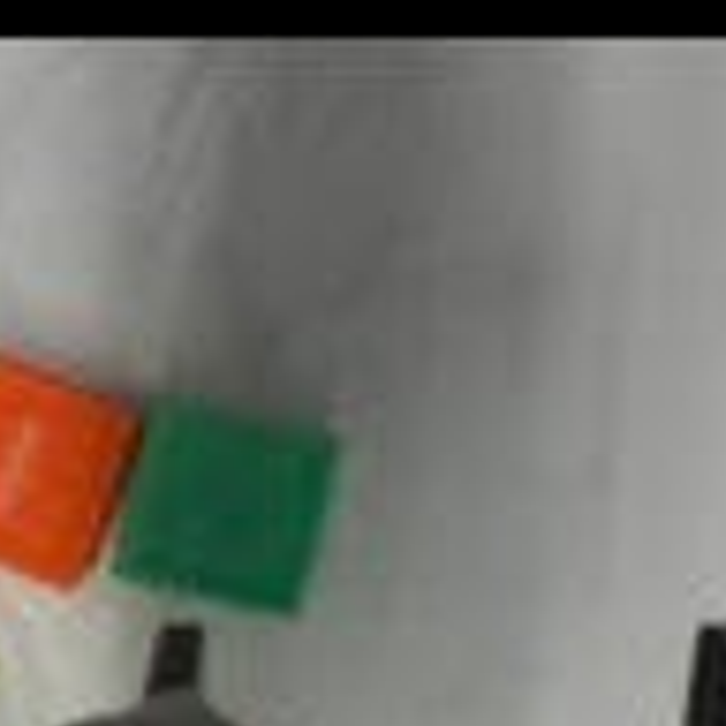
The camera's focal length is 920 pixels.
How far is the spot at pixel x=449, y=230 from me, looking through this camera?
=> 31.5cm.
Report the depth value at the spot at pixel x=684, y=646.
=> 31.5cm.
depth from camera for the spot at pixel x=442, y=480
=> 30.7cm.
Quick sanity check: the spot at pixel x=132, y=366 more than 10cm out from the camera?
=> Yep.
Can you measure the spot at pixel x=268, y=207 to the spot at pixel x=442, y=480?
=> 10.6cm.
